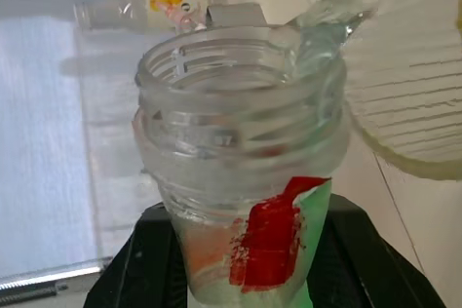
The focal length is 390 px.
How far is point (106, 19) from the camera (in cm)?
50.9
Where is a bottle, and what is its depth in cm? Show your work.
Pixel: (144, 9)
Edge pixels: (75, 15), (209, 3)
Size in pixels = √((209 - 75)² + (15 - 3)²) = 135 px
True size ≈ 17.7 cm
Distance = focal length · true size / size in pixels = 390 · 17.7 / 135 = 51.1 cm
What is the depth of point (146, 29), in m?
0.522
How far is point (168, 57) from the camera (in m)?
0.070
